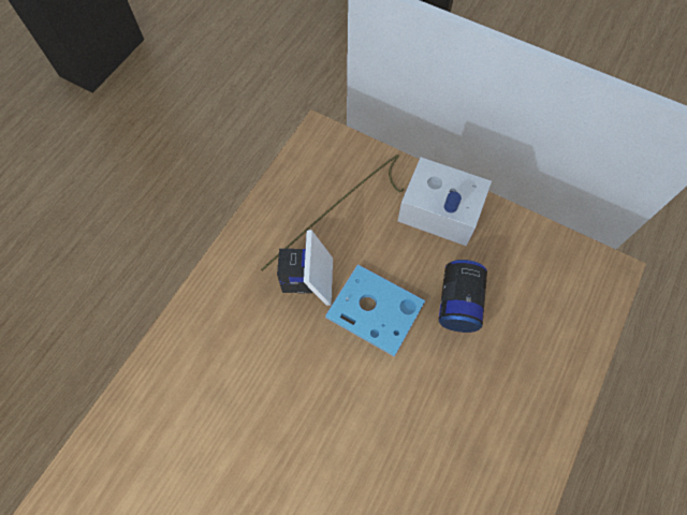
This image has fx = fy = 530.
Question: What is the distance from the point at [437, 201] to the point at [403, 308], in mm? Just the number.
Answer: 203

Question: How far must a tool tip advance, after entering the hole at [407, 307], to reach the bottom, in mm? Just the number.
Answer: 12

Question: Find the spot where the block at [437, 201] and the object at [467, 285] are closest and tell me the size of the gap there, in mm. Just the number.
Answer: 62

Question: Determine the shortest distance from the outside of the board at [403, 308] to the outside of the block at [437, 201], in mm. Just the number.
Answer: 124

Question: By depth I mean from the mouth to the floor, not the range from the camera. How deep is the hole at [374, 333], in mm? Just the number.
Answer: 10

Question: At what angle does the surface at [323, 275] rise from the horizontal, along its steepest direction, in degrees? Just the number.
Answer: 73

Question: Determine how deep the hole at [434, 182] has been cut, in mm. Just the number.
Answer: 9

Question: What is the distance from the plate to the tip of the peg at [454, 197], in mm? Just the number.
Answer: 33

